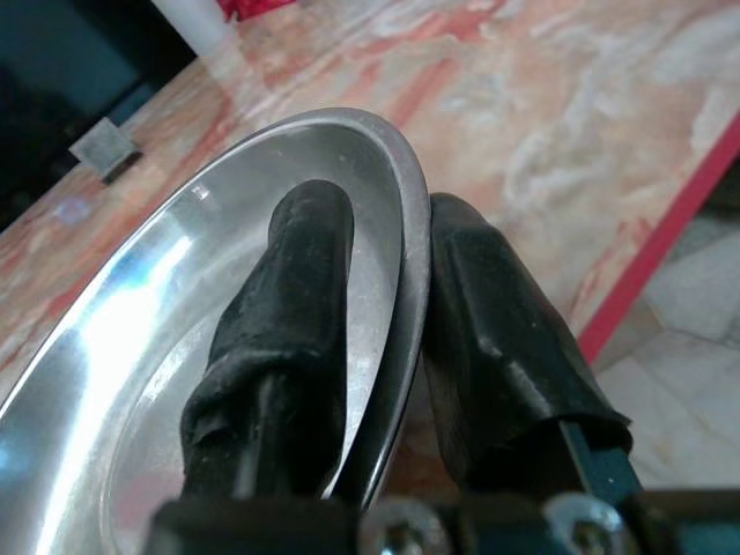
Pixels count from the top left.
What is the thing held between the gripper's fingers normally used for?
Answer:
It is a metal dish normally used for holding or serving food.
What's the distance from my viewpoint to the spot at pixel <704, 269>? I need it in millimeters. Roughly is fine.
Answer:
882 mm
Estimate depth: the plate at <140, 324>. I need it in millimeters. Roughly is fine.
Answer:
208 mm
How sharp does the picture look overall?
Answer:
Somewhat soft and grainy
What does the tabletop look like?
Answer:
It has a marbled pattern in orange, pink and white, with a red edge.
